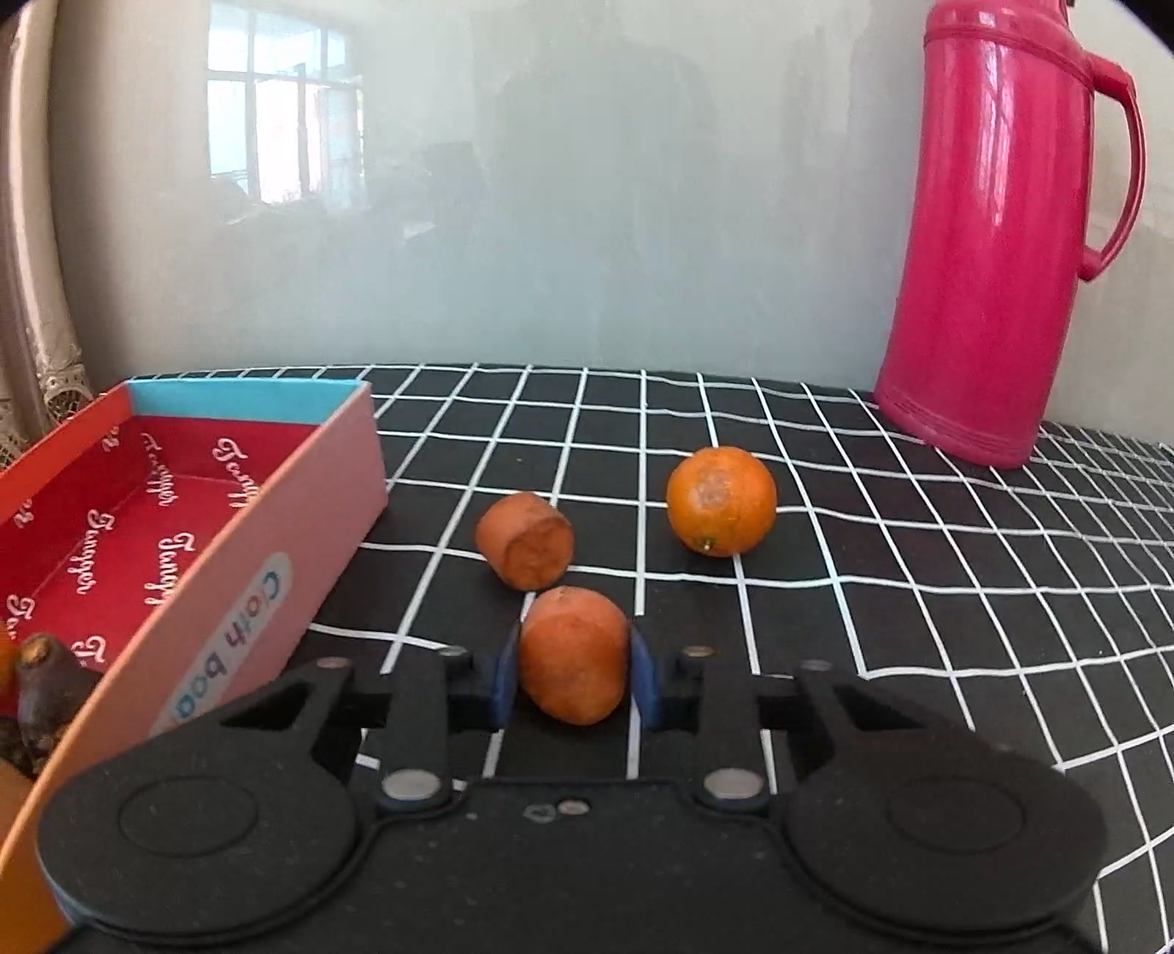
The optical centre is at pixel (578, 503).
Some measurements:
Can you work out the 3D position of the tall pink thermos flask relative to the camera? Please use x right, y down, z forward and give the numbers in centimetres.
24.9, -14.1, 22.5
